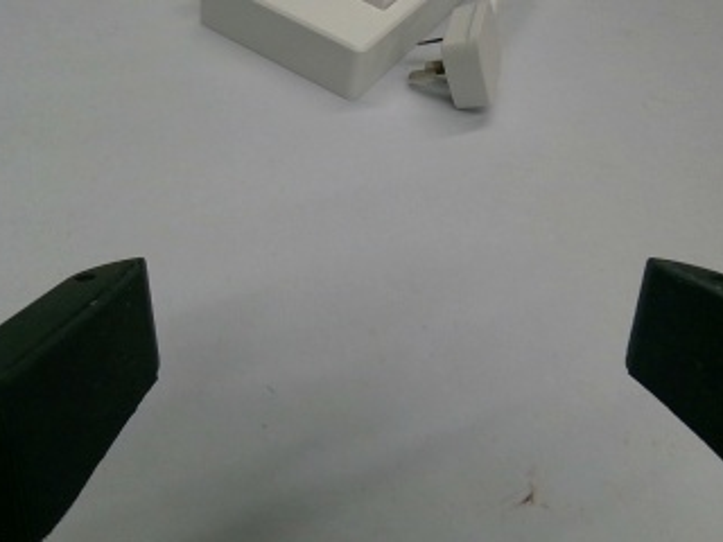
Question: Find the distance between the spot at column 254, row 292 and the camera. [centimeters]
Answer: The spot at column 254, row 292 is at a depth of 15.3cm.

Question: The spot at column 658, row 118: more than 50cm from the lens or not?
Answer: no

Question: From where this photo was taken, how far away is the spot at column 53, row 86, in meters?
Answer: In camera coordinates, the spot at column 53, row 86 has a depth of 0.189m.

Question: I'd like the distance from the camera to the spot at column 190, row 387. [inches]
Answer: Along the camera's viewing axis, the spot at column 190, row 387 is 5.3in out.

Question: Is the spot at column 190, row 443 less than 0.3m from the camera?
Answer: yes

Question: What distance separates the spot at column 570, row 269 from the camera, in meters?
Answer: From where the picture was taken, the spot at column 570, row 269 is about 0.181m away.

